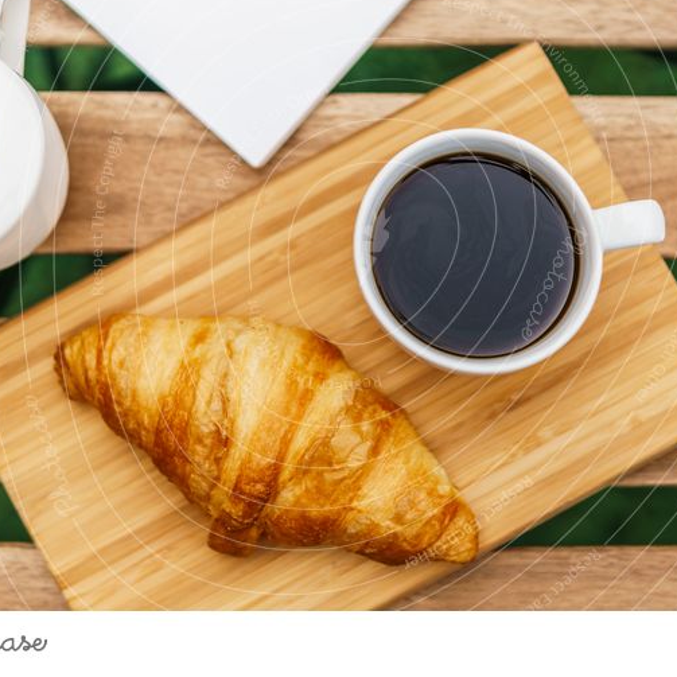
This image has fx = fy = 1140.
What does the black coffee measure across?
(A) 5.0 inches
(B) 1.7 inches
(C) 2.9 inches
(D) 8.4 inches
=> (C) 2.9 inches
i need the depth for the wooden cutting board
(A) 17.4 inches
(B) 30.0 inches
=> (A) 17.4 inches
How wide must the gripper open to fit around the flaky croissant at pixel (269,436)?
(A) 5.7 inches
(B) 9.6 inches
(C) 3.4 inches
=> (C) 3.4 inches
